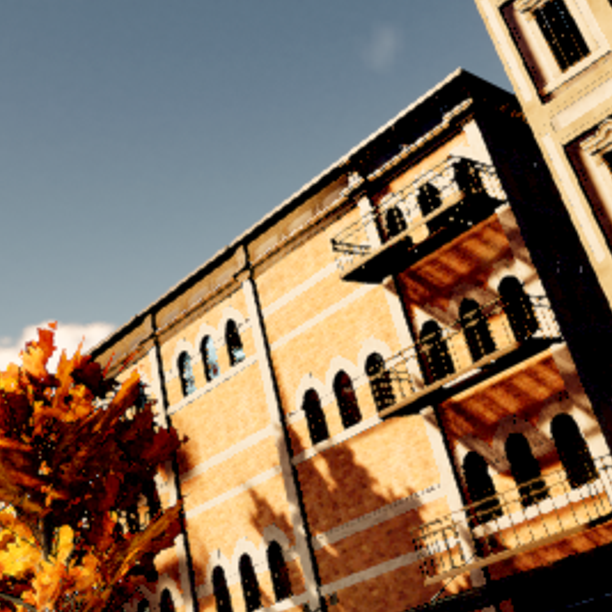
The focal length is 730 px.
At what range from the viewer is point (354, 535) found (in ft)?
50.6

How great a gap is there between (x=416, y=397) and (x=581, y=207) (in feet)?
13.9

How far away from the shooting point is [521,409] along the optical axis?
12675 millimetres

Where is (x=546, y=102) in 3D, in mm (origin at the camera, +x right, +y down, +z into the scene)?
(3994, -3363, 11366)

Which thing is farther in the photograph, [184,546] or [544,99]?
[184,546]

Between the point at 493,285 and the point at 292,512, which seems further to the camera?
the point at 292,512

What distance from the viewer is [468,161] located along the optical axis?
41.0 ft

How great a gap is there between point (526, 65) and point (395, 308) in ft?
17.9

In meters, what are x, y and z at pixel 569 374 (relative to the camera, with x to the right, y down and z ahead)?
(4.34, 1.12, 11.84)

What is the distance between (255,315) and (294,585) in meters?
5.63

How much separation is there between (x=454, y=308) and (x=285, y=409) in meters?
5.04

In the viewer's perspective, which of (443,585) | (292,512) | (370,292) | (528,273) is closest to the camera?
(528,273)

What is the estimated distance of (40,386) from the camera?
14.3m

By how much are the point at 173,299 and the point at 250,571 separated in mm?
6842

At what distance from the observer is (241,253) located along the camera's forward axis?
1834 centimetres

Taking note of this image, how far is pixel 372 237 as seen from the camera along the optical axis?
1521cm

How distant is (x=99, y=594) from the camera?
53.0 ft

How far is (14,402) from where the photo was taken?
14886mm

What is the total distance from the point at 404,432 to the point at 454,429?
1.20 metres

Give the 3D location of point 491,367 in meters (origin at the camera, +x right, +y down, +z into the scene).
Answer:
(3.11, 0.99, 12.16)

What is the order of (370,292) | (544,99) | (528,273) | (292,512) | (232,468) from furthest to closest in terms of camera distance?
(232,468)
(292,512)
(370,292)
(528,273)
(544,99)

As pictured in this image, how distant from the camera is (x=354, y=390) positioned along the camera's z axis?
15.8 m

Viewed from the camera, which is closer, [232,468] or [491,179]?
[491,179]
